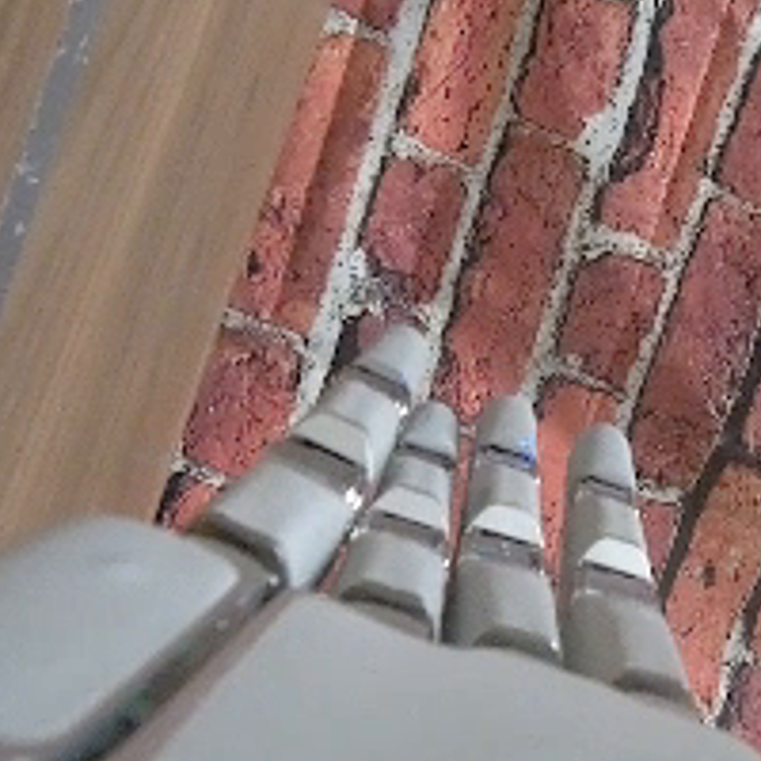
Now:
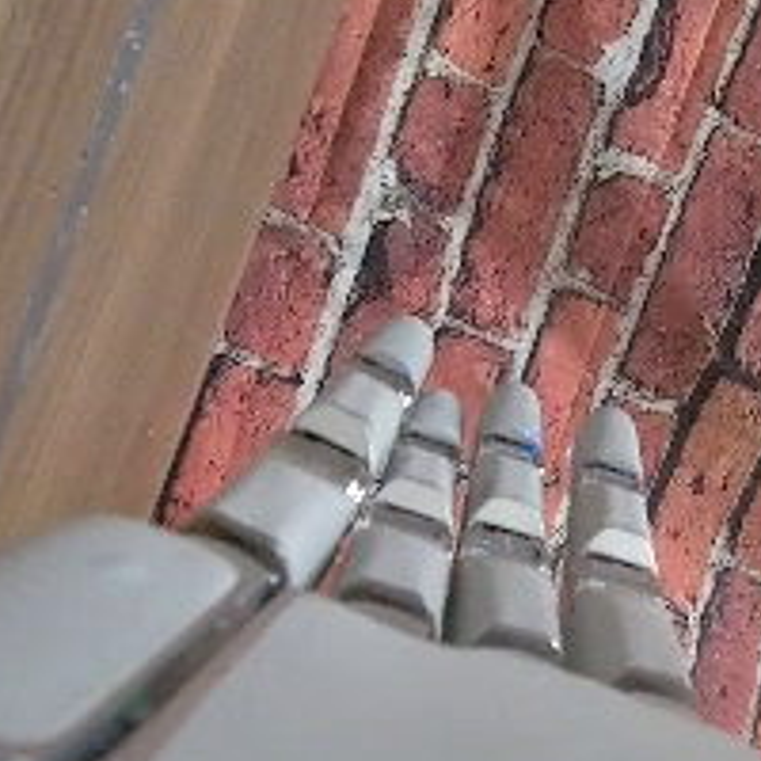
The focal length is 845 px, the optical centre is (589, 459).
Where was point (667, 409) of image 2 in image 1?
[671, 498]
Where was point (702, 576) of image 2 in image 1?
[717, 674]
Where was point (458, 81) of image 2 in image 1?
[430, 162]
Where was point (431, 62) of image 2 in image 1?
[400, 144]
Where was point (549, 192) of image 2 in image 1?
[533, 275]
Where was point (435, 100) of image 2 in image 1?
[405, 184]
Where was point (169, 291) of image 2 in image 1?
[106, 428]
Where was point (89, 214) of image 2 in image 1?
out of view
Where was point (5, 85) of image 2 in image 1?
out of view
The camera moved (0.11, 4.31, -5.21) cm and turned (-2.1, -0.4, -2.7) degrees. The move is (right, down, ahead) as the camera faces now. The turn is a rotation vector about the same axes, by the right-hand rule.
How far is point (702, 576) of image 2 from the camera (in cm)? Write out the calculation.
In image 1: (717, 674)
Lens distortion: small, but non-square pixels can throw off triangulation
Estimated depth ≈ 69.7 cm
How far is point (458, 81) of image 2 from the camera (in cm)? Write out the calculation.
In image 1: (430, 162)
Lens distortion: small, but non-square pixels can throw off triangulation
Estimated depth ≈ 60.0 cm
